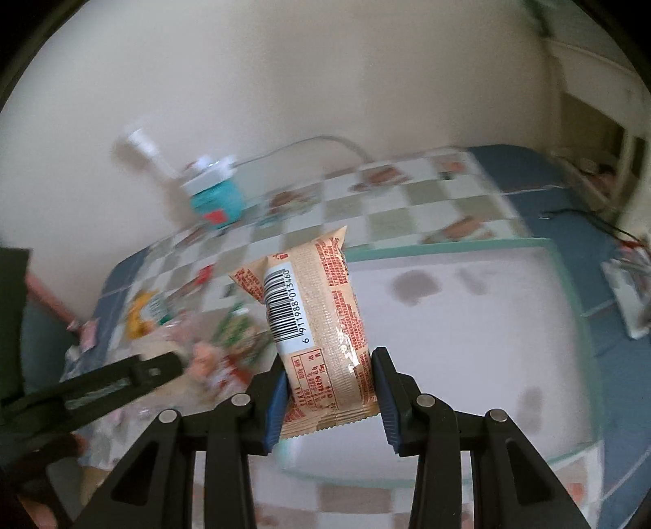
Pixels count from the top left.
distance from the spot at pixel (372,169) to the spot at pixel (291,468) (inches): 18.1
distance between the spot at pixel (526,312) and the spot at pixel (464,373) (inches): 3.8
distance from camera to the spot at pixel (525,366) (inches): 6.8
nearer of the spot at pixel (372,169) and the spot at pixel (291,468): spot at pixel (291,468)
the spot at pixel (464,373) z-depth (inches): 7.6
